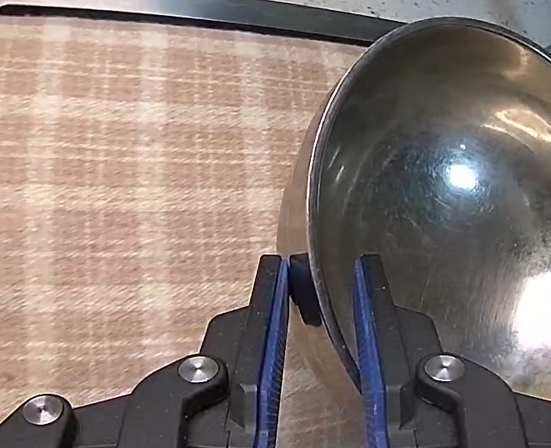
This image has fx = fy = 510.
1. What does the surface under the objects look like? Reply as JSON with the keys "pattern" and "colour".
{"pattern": "plaid", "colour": "tan and cream"}
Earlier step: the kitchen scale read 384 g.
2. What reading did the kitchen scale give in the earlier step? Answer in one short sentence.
The scale read 384 g.
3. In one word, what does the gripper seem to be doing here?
Grasping
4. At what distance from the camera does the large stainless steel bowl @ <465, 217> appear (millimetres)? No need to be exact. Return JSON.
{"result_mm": 173}
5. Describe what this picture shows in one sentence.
A dark two-fingered gripper with blue-edged fingers straddles the rim of a shiny metal bowl resting on a checked surface.
